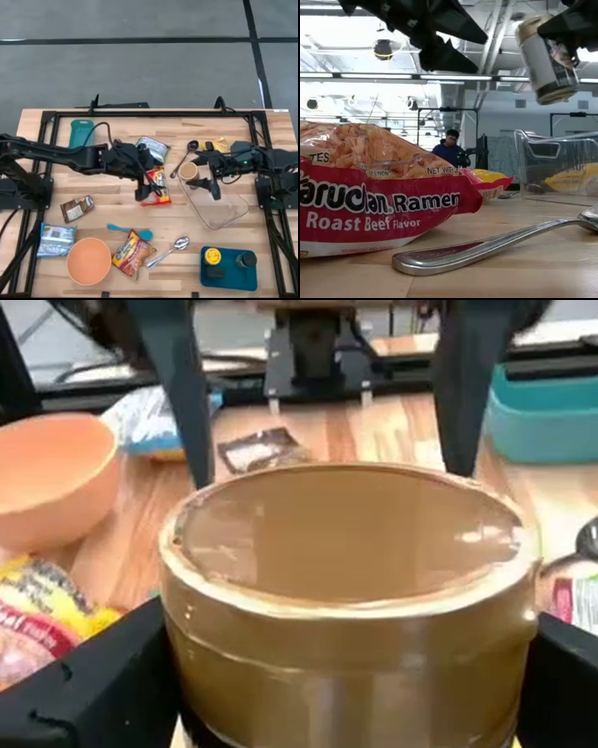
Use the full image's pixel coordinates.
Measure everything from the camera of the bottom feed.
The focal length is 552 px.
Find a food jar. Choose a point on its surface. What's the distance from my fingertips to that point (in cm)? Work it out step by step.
Where the fingertips would meet: pixel (345, 619), depth ~ 10.9 cm
Food jar: pixel (352, 641), depth ~ 6.4 cm
Ahead = object depth - fingertip depth = 6.4 - 10.9 = -4.5 cm
Right of the fingertips ~ -0.3 cm
Down from the fingertips ~ -0.5 cm
Total distance = sqrt(ahead**2 + right**2 + down**2) = sqrt((-4.5)**2 + (-0.3)**2 + (-0.5)**2) = 4.5 cm
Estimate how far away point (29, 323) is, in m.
3.384
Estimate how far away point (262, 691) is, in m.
0.069
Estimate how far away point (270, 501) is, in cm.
9.9
